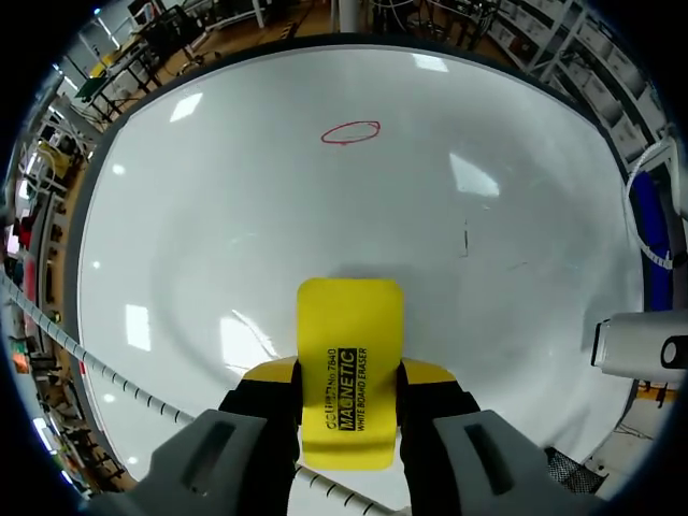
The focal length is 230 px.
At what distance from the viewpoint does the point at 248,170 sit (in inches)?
5.59

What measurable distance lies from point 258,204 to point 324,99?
4.18 inches

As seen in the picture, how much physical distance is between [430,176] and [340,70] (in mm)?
144

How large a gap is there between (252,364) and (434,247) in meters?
0.13

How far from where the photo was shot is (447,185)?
13.8cm

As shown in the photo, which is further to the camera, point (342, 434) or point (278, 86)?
point (278, 86)

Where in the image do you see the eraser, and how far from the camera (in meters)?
(349,323), 0.093 meters

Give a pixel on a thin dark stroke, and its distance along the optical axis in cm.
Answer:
(466, 239), 13.2 cm

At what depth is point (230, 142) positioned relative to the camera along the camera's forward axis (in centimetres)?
14.8

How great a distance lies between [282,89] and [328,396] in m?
0.23

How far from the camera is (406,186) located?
0.451 feet

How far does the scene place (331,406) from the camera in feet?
0.28

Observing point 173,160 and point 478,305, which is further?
point 173,160

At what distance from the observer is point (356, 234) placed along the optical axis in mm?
133

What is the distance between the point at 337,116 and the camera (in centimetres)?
14.8

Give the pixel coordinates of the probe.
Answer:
[641, 345]

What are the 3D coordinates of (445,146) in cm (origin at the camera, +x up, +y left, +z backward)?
(8.7, -7.2, -14.3)

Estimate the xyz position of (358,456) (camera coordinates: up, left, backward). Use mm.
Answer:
(-92, -4, -79)

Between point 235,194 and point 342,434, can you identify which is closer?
point 342,434

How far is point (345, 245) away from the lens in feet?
0.43
